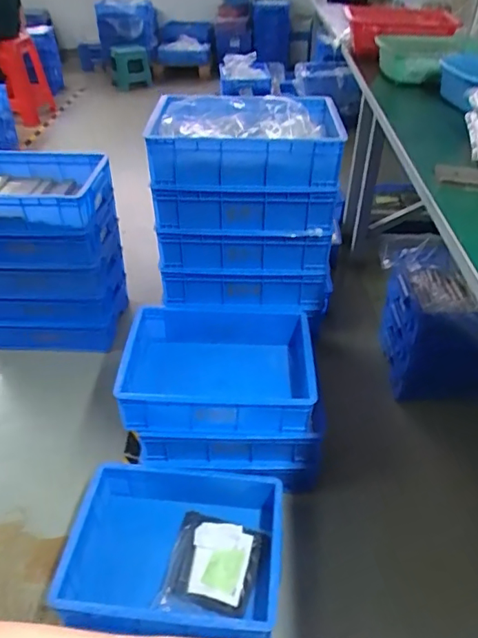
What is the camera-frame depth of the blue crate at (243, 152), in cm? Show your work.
Edge pixels: (143, 137), (347, 140)
Real size across the line of sight ≈ 43.4 cm
Apparent size = sqrt((347 - 143)^2 + (140 - 137)^2) = 204 px
Focal length ≈ 510 px
Depth = focal length * real size / apparent size = 510 * 43.4 / 204 = 108.5 cm
